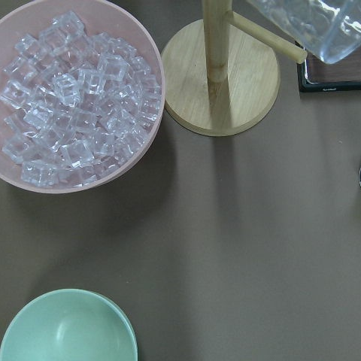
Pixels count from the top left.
How far does pixel (x=39, y=38) lie from the point of view of this shot?
a) 0.386 m
b) 0.186 m
a
I'd like the distance from the camera to the bowl at pixel (x=68, y=331).
a) 0.881 m
b) 0.187 m
c) 1.911 m
d) 0.406 m
d
What's the camera depth reading for the wooden stand at pixel (x=222, y=82)?
a) 0.772 m
b) 0.226 m
c) 0.418 m
c
I'm checking: pixel (x=189, y=232) further than 0.61 m from the camera?
a) Yes
b) No
b
